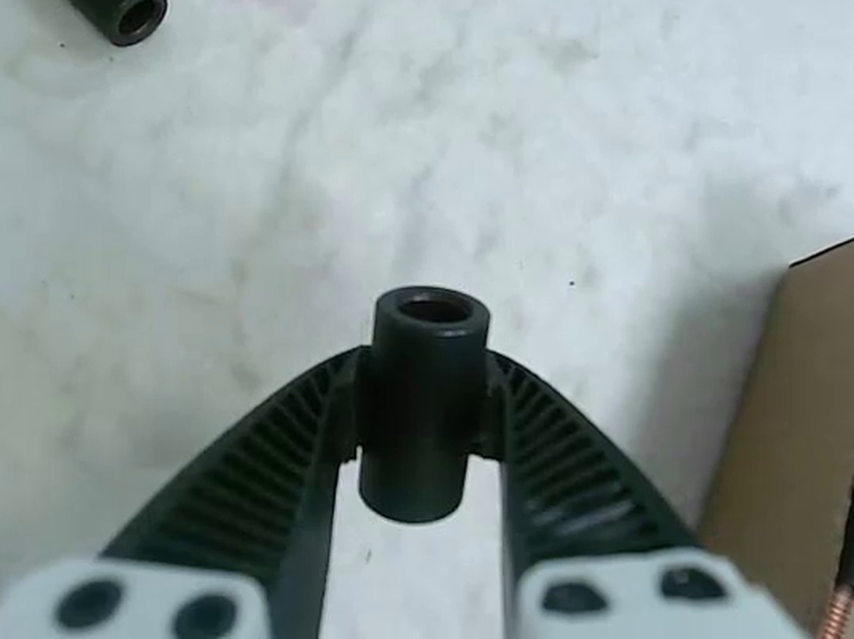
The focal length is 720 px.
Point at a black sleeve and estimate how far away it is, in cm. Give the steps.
Position in the image: (425, 401)
Edges: (418, 522), (426, 287)
Apparent span = √((426 - 418)² + (522 - 287)²) = 235 px
Physical span ≈ 4.1 cm
Distance = focal length × physical span / apparent span = 720 × 4.1 / 235 = 12.6 cm
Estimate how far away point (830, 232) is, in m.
0.21
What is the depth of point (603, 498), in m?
0.09
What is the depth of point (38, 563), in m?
0.15
